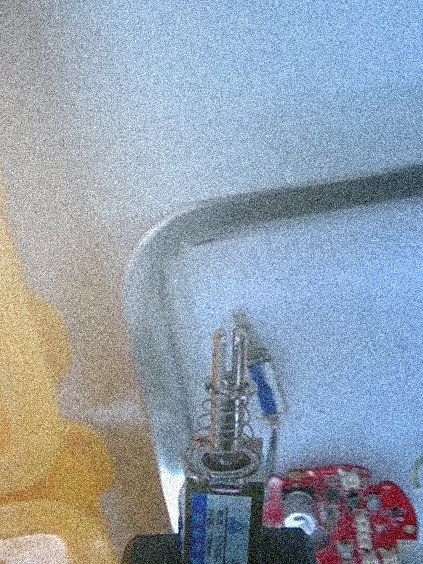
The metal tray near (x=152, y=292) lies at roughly 0.204 m from the camera.
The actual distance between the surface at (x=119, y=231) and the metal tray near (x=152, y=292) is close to 0.033 m.
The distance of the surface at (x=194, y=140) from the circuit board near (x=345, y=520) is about 0.201 m.
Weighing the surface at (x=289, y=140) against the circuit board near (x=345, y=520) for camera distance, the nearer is the surface at (x=289, y=140).
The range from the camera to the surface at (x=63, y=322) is 0.226 m.
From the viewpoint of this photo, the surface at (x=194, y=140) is 0.211 m away.
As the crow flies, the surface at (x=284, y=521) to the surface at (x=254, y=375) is 0.084 m.
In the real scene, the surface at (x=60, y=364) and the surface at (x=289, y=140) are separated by 0.137 m, point to point.
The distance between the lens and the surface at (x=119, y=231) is 0.218 m.
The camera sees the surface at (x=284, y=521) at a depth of 0.249 m.
